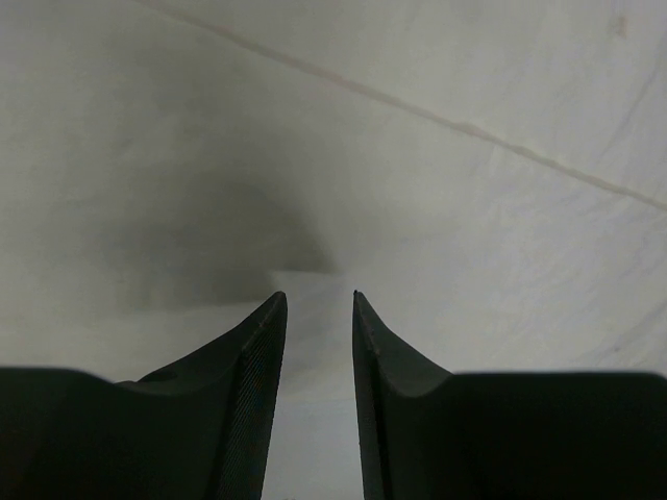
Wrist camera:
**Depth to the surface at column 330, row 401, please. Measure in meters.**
Approximately 0.199m.

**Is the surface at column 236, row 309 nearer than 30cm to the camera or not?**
Yes.

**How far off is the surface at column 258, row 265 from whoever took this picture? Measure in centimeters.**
Approximately 14.7cm.

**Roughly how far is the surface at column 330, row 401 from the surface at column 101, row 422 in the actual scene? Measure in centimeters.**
Approximately 17.1cm.

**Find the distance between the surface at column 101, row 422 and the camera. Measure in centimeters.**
Approximately 3.9cm.

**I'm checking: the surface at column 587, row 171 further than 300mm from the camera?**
No.

